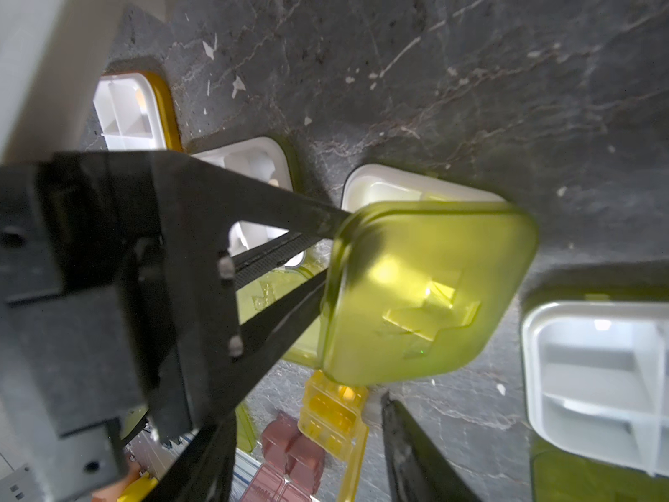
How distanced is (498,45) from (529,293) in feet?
0.296

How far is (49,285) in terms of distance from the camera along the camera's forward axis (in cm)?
4.4

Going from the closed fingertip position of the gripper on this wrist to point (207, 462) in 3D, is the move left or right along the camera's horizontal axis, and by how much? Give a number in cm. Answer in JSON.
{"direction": "left", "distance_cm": 2.3}

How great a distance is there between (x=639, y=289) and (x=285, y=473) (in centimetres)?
27.1

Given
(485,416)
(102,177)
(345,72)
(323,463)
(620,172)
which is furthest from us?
(323,463)

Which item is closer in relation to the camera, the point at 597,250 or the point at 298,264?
the point at 597,250

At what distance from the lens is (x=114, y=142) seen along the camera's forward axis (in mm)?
192

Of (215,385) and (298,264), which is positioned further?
(298,264)

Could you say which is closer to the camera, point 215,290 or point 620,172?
point 215,290

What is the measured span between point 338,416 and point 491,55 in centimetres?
19.4

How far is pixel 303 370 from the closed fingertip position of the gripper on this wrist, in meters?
0.132

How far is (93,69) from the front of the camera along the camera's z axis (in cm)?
7.3

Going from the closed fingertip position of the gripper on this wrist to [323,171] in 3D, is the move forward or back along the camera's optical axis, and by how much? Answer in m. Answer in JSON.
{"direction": "forward", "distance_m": 0.055}

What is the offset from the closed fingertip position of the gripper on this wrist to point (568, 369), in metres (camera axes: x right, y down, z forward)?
(0.098, -0.008, 0.022)

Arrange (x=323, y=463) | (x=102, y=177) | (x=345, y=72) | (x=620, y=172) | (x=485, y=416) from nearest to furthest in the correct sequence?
(x=102, y=177)
(x=620, y=172)
(x=345, y=72)
(x=485, y=416)
(x=323, y=463)

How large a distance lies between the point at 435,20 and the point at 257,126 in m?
0.097

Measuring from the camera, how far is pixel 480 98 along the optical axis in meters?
0.110

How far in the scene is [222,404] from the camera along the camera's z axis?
0.073 metres

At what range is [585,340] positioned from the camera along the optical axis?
119 mm

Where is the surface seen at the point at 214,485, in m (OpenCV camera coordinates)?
(-0.026, 0.048, 0.059)

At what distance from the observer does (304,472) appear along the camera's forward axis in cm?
24.0

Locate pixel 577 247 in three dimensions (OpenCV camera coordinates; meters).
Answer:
(0.091, -0.001, 0.114)

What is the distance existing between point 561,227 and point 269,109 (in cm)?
14.1

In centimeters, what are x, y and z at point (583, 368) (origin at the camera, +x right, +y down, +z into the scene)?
(9.5, 4.2, 11.5)

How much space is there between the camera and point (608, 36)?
0.299 feet

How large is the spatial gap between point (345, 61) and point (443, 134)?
52 mm

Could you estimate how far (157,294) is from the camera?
5.7 cm
